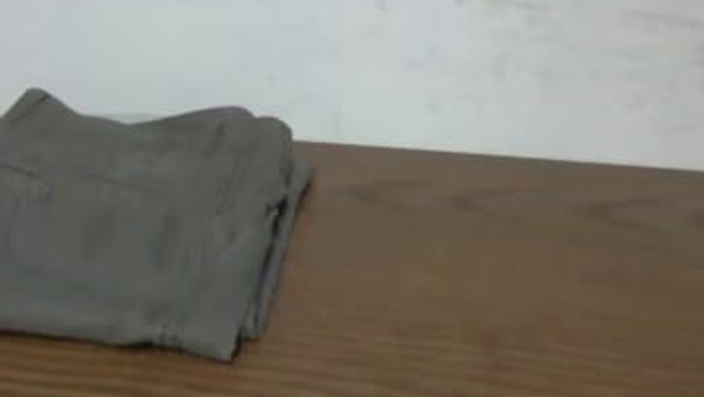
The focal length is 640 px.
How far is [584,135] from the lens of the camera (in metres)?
0.589

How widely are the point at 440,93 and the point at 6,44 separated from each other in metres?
0.383

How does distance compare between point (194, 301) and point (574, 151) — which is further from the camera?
point (574, 151)

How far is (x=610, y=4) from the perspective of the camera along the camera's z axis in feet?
1.750

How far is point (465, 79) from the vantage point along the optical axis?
0.574 metres

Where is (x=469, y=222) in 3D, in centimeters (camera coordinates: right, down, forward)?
(9.3, 1.9, 49.9)

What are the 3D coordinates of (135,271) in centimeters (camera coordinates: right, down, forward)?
(-12.8, 4.4, 39.3)

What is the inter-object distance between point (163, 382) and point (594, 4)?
1.455 ft

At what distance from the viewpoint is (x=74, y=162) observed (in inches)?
19.32

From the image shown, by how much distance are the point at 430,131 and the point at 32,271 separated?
351 millimetres

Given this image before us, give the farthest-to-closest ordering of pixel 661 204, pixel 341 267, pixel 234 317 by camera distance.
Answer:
pixel 661 204 → pixel 341 267 → pixel 234 317

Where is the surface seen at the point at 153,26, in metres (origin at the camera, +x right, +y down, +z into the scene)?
(-0.168, -0.146, 0.576)

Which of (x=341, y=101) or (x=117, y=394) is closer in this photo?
(x=117, y=394)

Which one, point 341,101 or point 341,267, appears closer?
point 341,267

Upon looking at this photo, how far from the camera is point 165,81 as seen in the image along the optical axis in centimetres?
60.0

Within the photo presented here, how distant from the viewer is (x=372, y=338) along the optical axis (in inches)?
14.68

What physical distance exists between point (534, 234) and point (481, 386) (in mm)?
177

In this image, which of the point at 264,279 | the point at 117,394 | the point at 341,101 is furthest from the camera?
the point at 341,101

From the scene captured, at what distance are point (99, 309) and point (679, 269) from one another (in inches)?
15.19

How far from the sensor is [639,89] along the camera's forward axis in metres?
0.564

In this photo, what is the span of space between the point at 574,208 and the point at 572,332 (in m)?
0.170

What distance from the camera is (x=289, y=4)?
1.827ft

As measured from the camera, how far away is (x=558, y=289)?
1.377 feet
